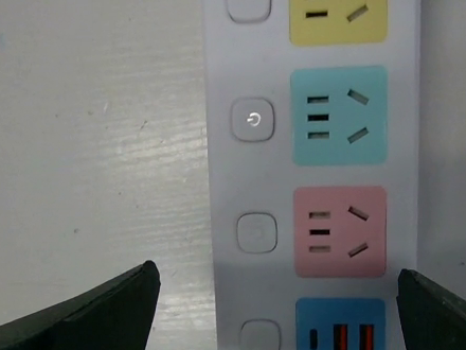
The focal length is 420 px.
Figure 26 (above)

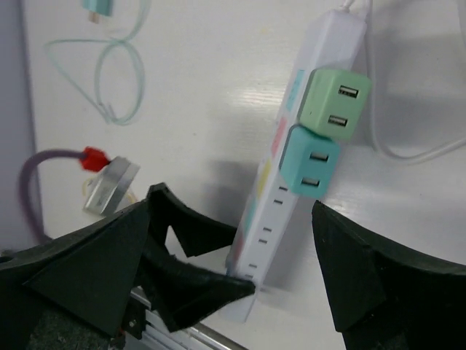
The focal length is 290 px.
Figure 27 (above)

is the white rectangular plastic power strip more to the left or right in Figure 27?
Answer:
right
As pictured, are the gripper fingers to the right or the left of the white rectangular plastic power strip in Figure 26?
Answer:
left
